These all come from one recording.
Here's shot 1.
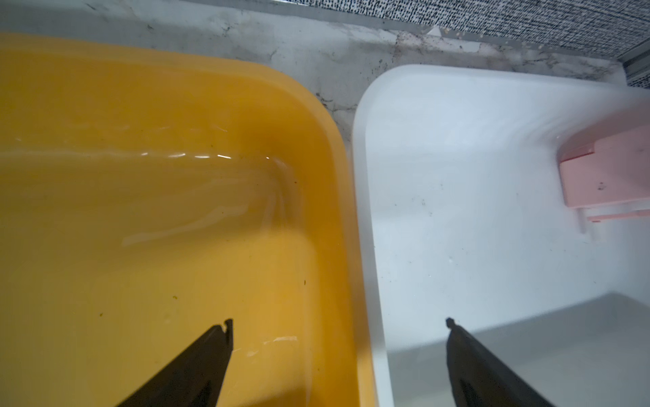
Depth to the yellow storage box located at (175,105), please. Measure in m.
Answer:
0.127 metres.
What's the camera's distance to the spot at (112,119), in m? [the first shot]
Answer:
0.130 metres.
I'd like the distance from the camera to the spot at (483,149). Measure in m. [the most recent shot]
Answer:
0.225 metres.
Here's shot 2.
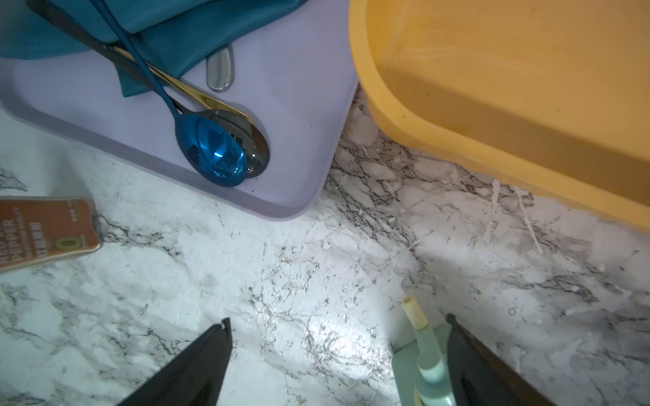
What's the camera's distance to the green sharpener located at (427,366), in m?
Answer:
0.117 metres.
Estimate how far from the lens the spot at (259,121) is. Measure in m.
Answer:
0.172 metres.
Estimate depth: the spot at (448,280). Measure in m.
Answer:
0.170 metres.
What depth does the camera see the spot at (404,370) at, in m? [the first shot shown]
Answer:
0.181 metres.
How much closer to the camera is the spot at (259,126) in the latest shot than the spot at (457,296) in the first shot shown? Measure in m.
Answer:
0.029 metres.
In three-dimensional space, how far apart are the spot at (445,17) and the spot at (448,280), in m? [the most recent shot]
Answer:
0.179 metres.
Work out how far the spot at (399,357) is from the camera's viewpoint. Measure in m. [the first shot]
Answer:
0.182 metres.
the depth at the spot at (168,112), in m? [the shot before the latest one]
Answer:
0.131 metres.
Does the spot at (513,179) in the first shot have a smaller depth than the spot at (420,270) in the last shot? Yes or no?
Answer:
No.
